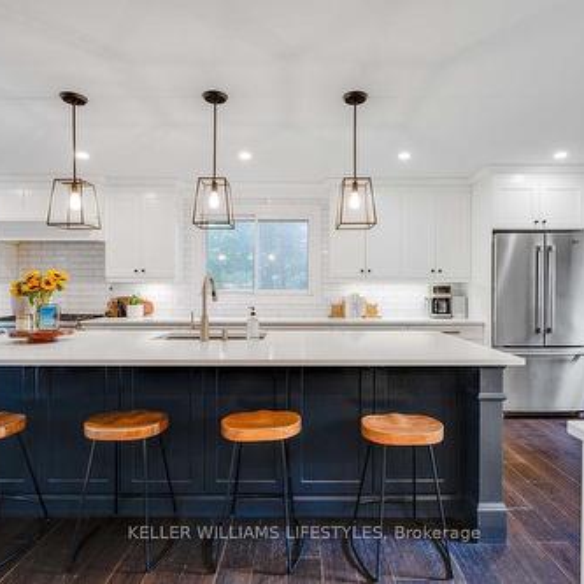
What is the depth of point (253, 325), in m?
2.951
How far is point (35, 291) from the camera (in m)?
2.797
